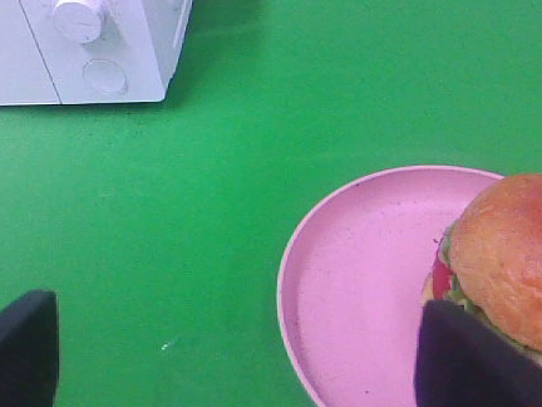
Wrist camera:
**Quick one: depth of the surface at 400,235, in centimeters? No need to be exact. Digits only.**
43

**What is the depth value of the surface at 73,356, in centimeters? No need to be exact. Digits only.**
40

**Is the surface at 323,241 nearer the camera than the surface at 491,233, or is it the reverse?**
surface at 491,233

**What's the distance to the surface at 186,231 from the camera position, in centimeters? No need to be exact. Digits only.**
45

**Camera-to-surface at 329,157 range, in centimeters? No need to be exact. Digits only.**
49

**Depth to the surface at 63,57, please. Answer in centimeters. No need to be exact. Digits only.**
49

